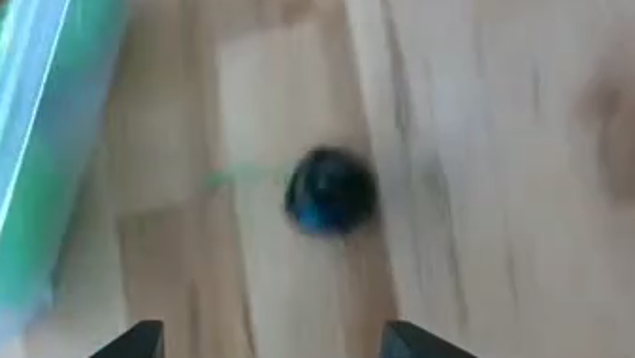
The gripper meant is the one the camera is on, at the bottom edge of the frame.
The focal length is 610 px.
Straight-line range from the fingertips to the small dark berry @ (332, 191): 7 cm.
